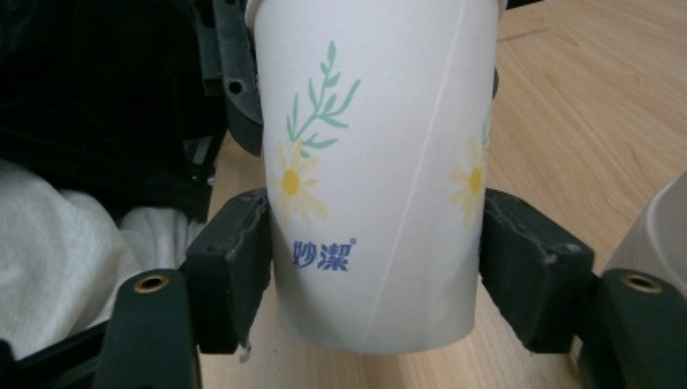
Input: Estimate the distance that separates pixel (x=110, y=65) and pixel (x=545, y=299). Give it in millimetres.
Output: The vector from pixel (x=110, y=65) to pixel (x=545, y=299) has a length of 315 mm.
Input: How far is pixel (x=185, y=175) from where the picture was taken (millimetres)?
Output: Pixel (x=185, y=175) has a depth from the camera of 339 mm.
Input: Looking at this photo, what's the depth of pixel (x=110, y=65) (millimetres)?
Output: From the lens, pixel (x=110, y=65) is about 265 mm away.
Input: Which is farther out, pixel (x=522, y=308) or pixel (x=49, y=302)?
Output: Between pixel (x=522, y=308) and pixel (x=49, y=302), the one lying at greater depth is pixel (x=49, y=302).
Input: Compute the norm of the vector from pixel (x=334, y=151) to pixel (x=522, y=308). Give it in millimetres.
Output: Measured in 3D, the distance from pixel (x=334, y=151) to pixel (x=522, y=308) is 51 mm.
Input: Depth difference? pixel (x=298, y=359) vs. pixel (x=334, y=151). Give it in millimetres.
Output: Along the optical axis, pixel (x=298, y=359) is offset behind pixel (x=334, y=151) by 144 mm.
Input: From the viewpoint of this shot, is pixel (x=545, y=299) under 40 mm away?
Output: no
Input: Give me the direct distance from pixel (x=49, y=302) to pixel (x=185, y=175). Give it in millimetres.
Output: The direct distance between pixel (x=49, y=302) and pixel (x=185, y=175) works out to 163 mm.
